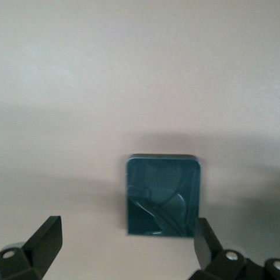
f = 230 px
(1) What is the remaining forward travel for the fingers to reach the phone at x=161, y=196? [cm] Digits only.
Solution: 6.0
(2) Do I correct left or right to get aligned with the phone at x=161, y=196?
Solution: right
